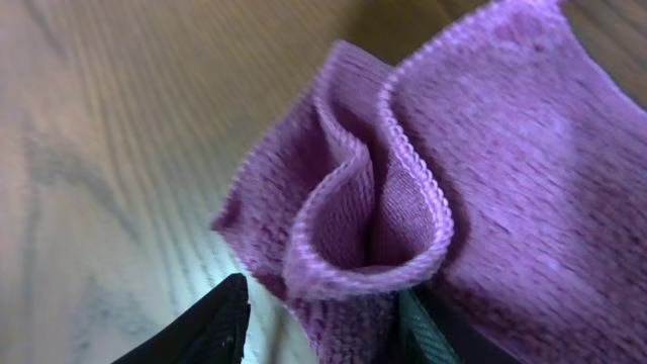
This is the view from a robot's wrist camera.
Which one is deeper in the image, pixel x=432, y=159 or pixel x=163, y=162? pixel x=163, y=162
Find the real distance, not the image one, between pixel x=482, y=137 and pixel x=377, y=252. approximately 40 millimeters
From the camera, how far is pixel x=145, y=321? approximately 145 millimeters
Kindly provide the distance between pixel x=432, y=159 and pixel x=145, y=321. approximately 141 millimeters
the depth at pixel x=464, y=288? approximately 82 millimeters
